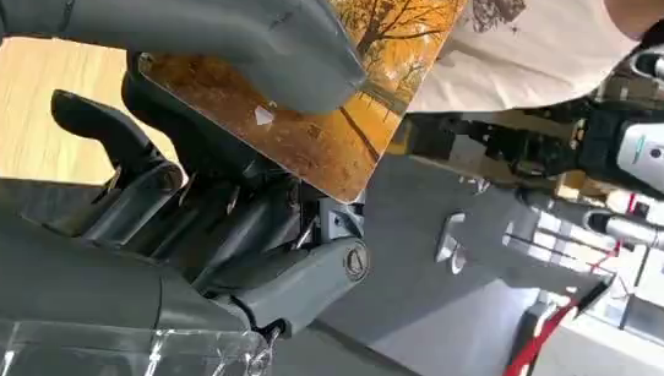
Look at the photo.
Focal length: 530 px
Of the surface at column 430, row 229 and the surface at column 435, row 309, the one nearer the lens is the surface at column 430, row 229.
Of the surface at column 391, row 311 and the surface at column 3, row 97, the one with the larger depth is the surface at column 391, row 311.
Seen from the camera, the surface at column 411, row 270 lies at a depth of 329 centimetres.
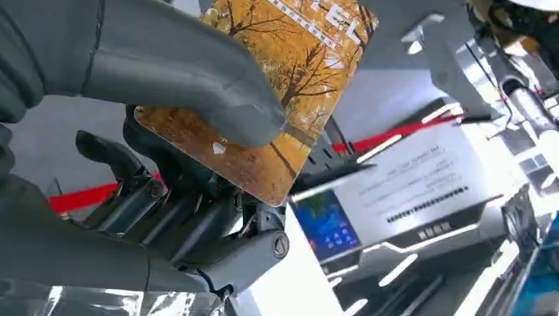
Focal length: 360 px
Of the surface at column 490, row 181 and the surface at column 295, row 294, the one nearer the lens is the surface at column 295, row 294.
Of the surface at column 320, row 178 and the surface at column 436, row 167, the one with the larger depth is the surface at column 436, row 167.
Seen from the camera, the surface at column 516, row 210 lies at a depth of 454 centimetres.
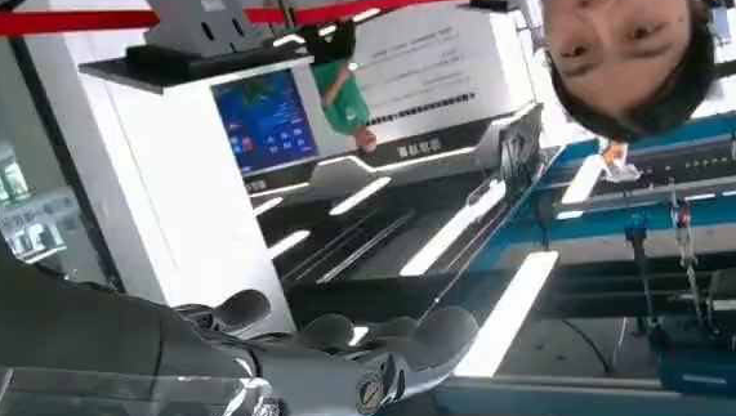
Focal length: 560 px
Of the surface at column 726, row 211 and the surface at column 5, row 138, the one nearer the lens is the surface at column 5, row 138.
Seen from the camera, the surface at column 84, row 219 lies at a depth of 356 centimetres.
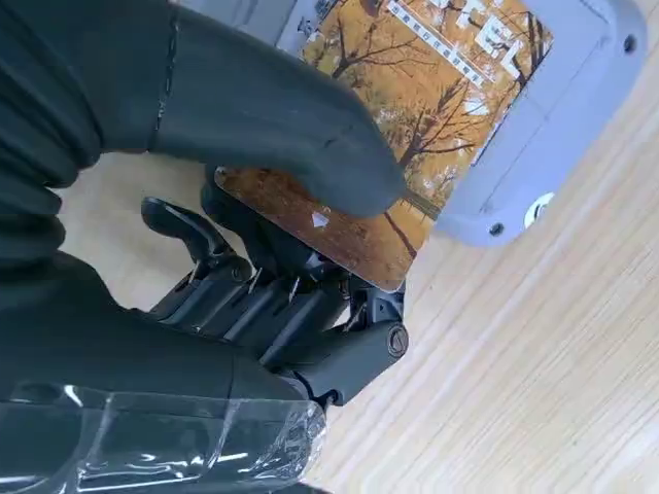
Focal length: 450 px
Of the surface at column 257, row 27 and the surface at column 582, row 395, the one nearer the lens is the surface at column 257, row 27.
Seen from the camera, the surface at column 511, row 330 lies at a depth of 18 centimetres.
